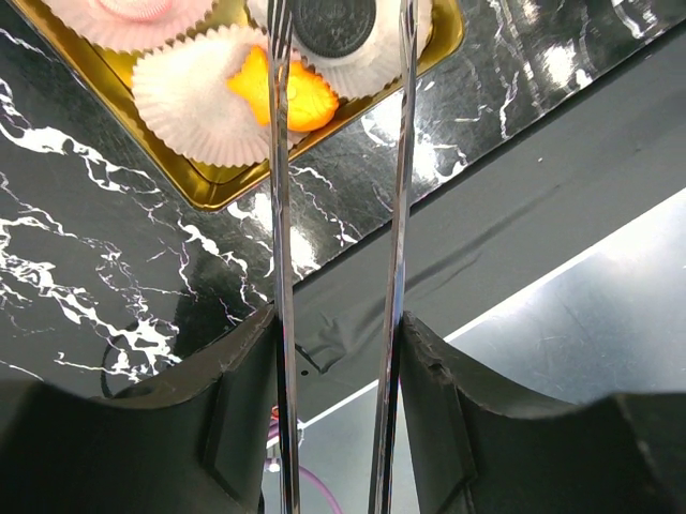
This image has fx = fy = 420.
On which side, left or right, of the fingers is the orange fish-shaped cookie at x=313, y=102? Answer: Confirmed: left.
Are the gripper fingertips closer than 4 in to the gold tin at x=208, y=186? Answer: No.
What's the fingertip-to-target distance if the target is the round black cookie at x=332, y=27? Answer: Around 165 mm to the round black cookie at x=332, y=27.
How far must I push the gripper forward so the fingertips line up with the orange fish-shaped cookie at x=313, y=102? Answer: 130 mm or so.
